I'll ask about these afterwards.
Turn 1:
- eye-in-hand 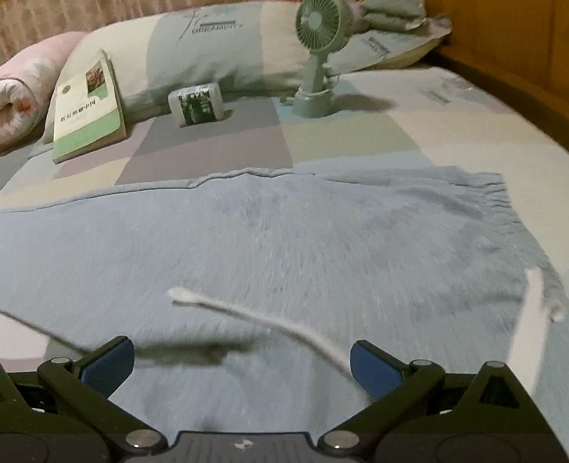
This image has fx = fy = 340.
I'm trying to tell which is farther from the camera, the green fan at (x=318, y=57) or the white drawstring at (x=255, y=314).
green fan
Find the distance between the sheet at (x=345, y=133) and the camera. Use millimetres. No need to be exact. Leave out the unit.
454
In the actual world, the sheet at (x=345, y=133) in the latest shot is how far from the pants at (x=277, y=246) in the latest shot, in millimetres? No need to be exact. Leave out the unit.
244
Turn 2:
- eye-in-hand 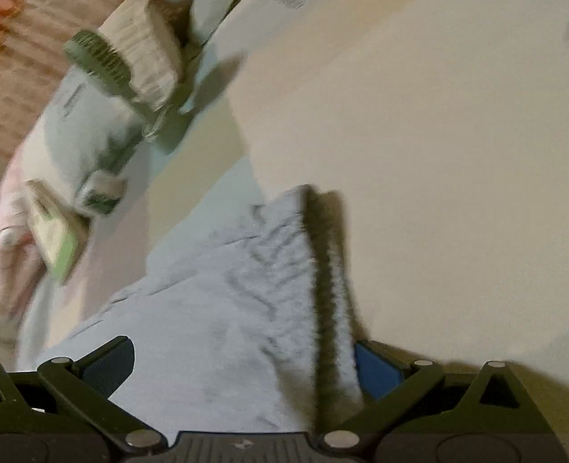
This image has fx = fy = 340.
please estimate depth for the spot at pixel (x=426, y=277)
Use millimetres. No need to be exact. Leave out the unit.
128
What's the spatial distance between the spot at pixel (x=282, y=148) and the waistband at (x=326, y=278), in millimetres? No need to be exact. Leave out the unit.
112
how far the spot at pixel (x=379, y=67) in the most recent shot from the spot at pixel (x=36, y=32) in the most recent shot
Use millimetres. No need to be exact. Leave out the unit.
2338
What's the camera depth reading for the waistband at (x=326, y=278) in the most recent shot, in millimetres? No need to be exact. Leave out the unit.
160
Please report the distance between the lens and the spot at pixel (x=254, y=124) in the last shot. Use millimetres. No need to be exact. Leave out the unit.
274
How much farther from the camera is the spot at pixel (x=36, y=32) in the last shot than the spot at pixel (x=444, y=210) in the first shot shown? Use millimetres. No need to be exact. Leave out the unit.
1124
